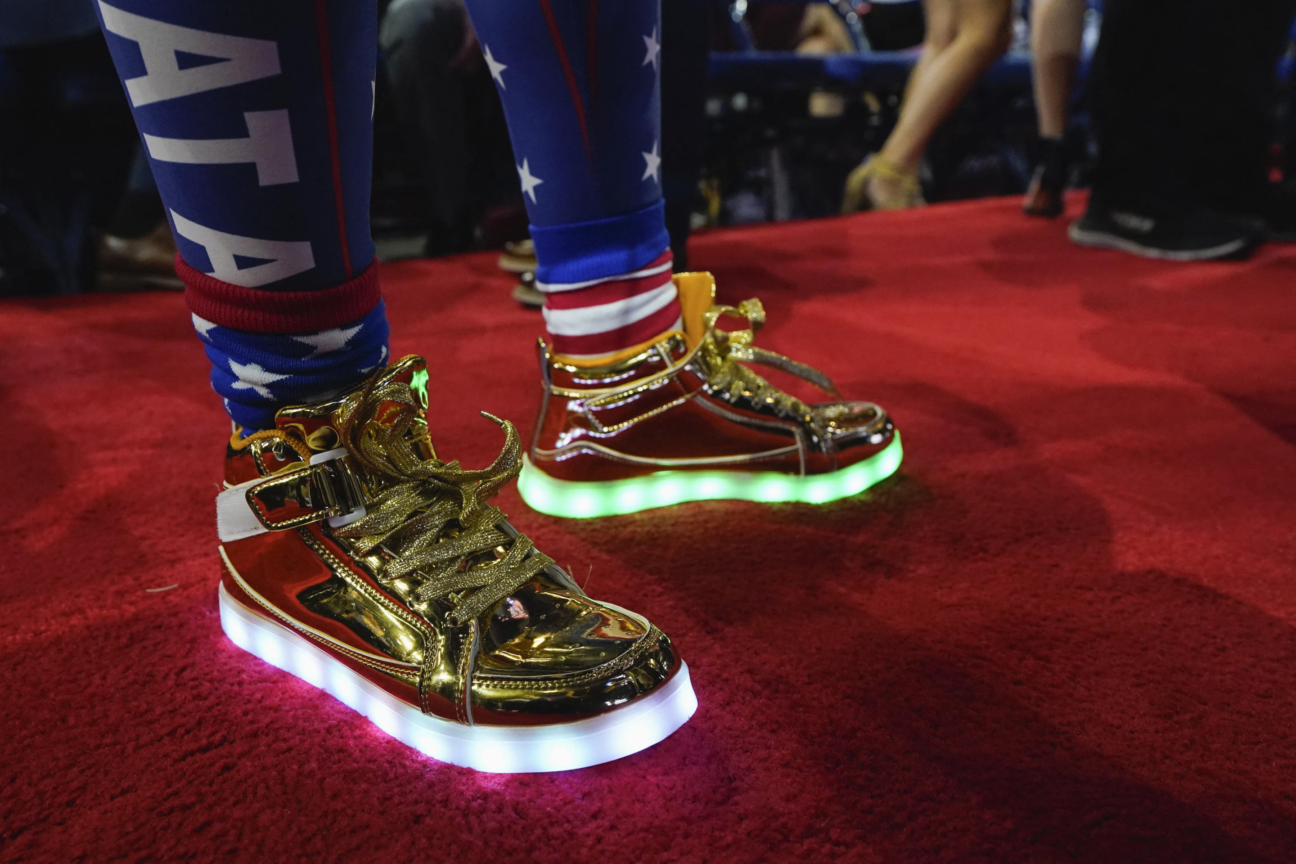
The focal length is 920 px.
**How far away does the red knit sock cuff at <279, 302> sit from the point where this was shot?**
around 17.9 inches

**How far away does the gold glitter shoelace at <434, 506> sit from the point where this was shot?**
around 18.9 inches

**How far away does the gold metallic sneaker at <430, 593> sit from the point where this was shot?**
around 17.7 inches

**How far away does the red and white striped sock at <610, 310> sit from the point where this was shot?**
around 25.4 inches

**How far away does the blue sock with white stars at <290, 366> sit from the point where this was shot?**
around 18.3 inches

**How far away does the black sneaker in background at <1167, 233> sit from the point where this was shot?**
around 60.0 inches

